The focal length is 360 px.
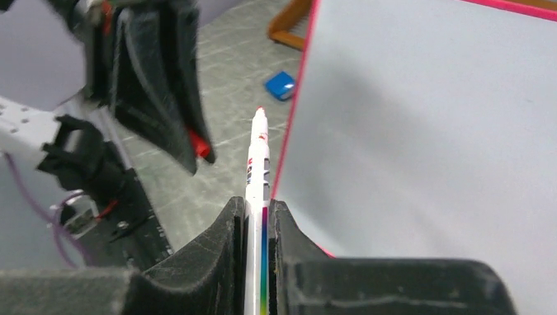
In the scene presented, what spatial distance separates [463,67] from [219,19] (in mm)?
627

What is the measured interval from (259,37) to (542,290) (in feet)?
2.009

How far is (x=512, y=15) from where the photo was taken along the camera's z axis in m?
0.252

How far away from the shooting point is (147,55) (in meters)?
0.233

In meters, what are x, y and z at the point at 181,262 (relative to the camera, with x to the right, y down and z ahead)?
(-0.023, 0.025, 0.083)

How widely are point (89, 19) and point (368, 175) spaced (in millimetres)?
270

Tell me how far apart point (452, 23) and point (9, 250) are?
709 mm

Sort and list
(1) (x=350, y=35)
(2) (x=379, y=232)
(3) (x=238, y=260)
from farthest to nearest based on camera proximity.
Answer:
(2) (x=379, y=232) > (1) (x=350, y=35) > (3) (x=238, y=260)

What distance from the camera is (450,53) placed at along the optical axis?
283 millimetres

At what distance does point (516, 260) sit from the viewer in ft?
0.970

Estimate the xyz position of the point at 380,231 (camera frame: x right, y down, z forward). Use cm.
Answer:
(10.5, 7.6, 36.8)

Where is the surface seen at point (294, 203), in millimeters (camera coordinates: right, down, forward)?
(19, 56, 440)

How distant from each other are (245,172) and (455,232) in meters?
0.319

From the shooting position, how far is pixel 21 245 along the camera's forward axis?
58.5cm

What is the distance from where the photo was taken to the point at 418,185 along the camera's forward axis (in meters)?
0.328

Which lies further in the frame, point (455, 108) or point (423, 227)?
point (423, 227)

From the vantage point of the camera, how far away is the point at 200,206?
1.785 feet

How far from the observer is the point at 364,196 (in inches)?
14.54

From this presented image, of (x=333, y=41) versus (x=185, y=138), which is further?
(x=333, y=41)

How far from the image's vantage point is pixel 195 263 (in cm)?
8.2

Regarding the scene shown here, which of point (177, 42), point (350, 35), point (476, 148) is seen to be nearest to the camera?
point (177, 42)

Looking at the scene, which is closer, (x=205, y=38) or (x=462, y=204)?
(x=462, y=204)

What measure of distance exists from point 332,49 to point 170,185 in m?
0.356
